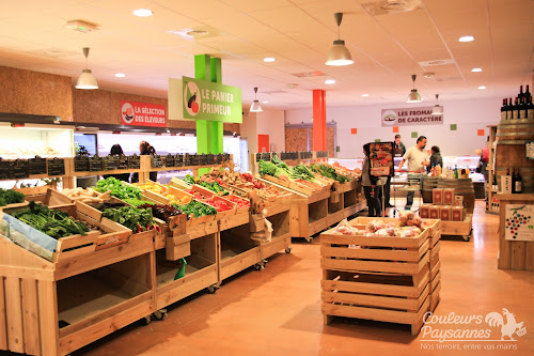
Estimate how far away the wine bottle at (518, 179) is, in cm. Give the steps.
Opposite edges: (518, 169), (517, 193)
Real size: about 29.0 cm
Apparent size = sqrt((518 - 517)^2 + (193 - 169)^2) = 24 px
Focal length: about 490 px
Distance from the camera = focal length * real size / apparent size = 490 * 29.0 / 24 = 592.1 cm
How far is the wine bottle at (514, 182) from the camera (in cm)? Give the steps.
Opposite edges: (513, 168), (513, 193)
Real size: about 30.4 cm
Apparent size = 193 - 168 = 25 px
Distance from the camera = focal length * real size / apparent size = 490 * 30.4 / 25 = 595.8 cm
